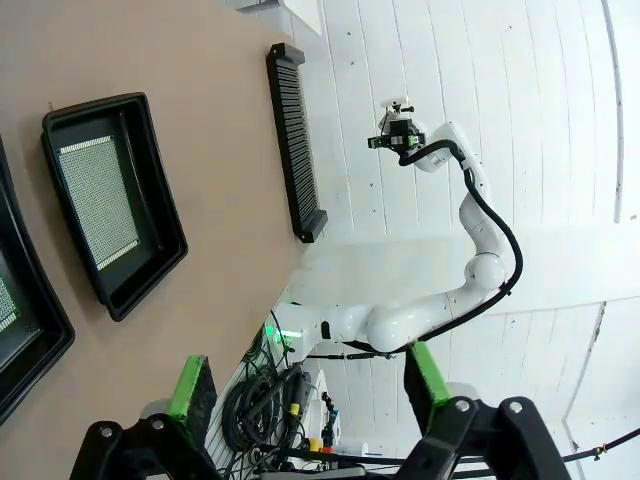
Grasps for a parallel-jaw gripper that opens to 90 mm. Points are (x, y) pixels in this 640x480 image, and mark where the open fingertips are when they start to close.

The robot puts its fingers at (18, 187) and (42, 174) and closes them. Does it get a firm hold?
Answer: No

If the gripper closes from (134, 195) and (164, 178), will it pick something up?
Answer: Yes

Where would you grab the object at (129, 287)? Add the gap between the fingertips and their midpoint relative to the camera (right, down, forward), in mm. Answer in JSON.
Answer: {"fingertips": [[94, 78], [110, 136]], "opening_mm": 62, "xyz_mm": [-210, -133, 288]}

